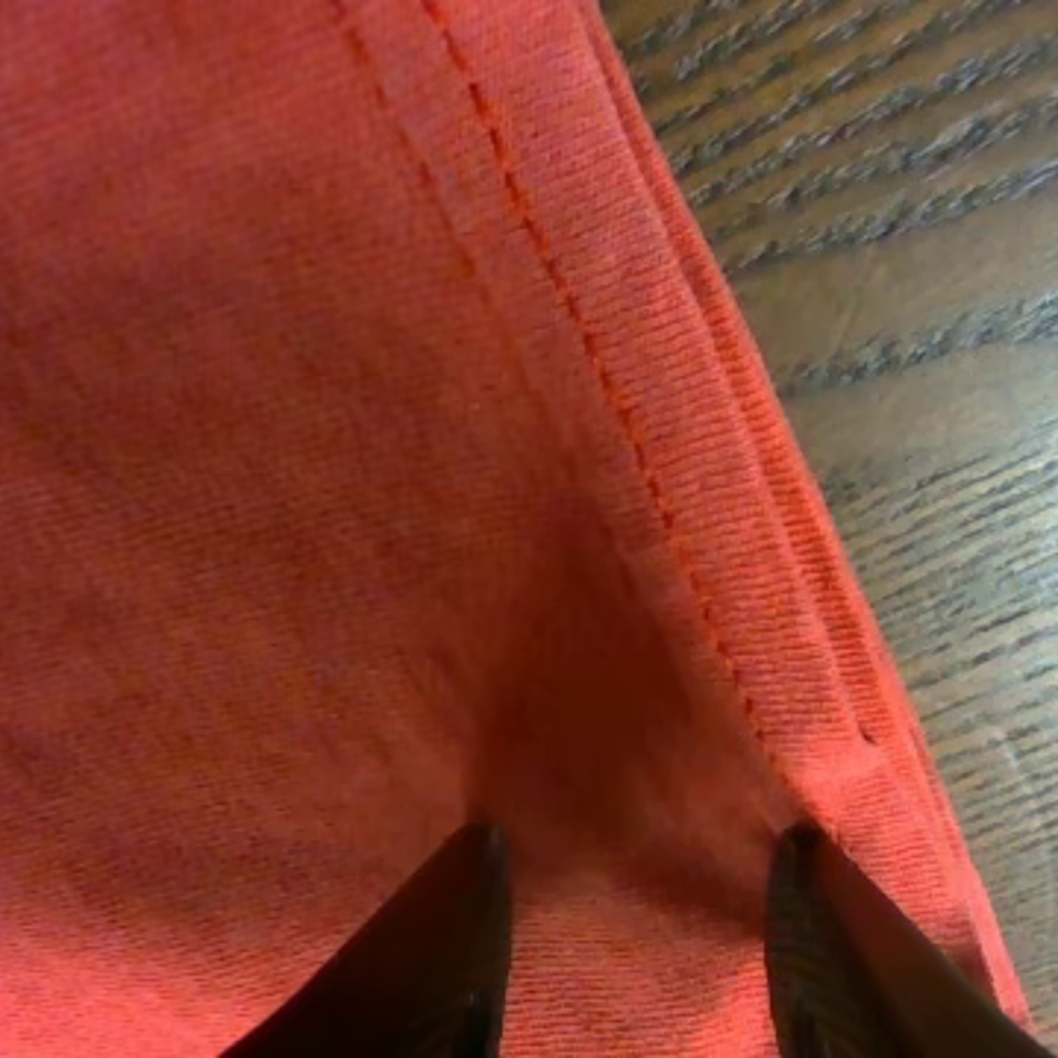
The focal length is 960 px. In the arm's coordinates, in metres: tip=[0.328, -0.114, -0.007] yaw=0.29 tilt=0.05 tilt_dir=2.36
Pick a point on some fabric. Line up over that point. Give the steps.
Fabric: at (268, 533)
Going straight down, the gripper lands at: (633, 865)
Gap right in the picture: about -0.034 m
Gap up in the picture: about 0.034 m
Picture right, in the arm's axes = (cos(yaw), sin(yaw)) = (cos(0.29), sin(0.29)) = (0.958, 0.286)
Picture up, in the arm's axes = (-sin(yaw), cos(yaw)) = (-0.286, 0.958)
Move = gap right * picture right + gap up * picture up = -0.034 * (0.958, 0.286) + 0.034 * (-0.286, 0.958) = (-0.042, 0.023) m
Goal = tip + move = (0.328, -0.114) + (-0.042, 0.023) = (0.286, -0.091) m
Length of the move = sqrt((-0.042)^2 + 0.023^2) = 0.048 m
Lined up before the move (within 0.02 m)? 0.048 >= 0.02, so no
